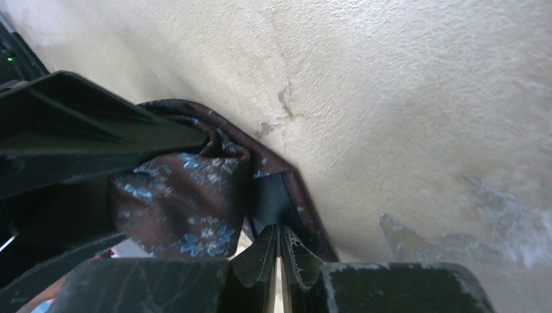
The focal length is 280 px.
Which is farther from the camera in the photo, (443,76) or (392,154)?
(392,154)

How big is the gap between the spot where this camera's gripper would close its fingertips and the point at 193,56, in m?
0.101

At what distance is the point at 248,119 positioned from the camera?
5.61 inches

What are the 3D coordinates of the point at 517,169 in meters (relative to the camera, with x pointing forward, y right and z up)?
(0.075, 0.064, -0.002)

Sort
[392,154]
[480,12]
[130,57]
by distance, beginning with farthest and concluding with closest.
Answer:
[130,57], [392,154], [480,12]

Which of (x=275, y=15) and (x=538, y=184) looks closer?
(x=538, y=184)

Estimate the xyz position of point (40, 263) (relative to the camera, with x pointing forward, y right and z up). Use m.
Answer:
(0.125, -0.108, -0.046)

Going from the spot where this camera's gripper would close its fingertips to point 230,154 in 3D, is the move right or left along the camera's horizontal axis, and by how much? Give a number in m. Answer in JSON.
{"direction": "left", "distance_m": 0.024}

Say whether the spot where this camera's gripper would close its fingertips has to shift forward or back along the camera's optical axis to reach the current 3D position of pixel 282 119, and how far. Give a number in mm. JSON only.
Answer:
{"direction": "back", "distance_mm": 20}

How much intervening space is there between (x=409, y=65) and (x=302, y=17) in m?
0.040

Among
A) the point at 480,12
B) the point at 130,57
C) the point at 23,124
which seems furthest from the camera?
the point at 130,57

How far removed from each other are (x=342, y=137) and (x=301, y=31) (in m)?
0.042

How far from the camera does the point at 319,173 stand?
127 mm

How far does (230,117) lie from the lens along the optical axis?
0.152 m

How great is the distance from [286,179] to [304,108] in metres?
0.037

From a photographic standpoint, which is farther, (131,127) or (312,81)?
(131,127)

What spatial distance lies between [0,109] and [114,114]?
0.141ft

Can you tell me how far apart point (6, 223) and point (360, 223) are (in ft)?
0.536

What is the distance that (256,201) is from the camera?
156 millimetres

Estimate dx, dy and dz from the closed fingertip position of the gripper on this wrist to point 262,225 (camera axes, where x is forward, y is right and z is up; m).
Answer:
(0.015, -0.009, -0.002)

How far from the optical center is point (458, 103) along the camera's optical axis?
0.078m

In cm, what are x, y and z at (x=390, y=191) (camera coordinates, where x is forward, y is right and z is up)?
(10.6, 4.1, -1.2)

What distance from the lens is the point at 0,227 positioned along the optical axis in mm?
129

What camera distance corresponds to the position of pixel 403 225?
0.109m

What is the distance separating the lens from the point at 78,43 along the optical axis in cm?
25.8

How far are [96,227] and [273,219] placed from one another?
0.299ft

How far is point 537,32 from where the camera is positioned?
0.062 m
